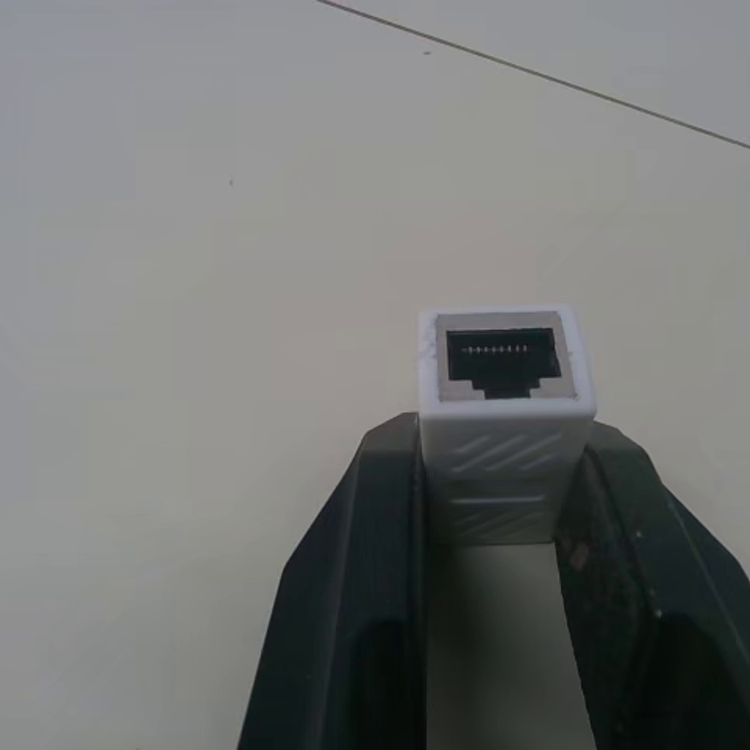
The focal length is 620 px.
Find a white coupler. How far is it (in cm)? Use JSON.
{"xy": [503, 410], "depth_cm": 7.2}
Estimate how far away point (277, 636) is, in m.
0.058
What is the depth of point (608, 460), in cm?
7.6
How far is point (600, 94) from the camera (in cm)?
17.3
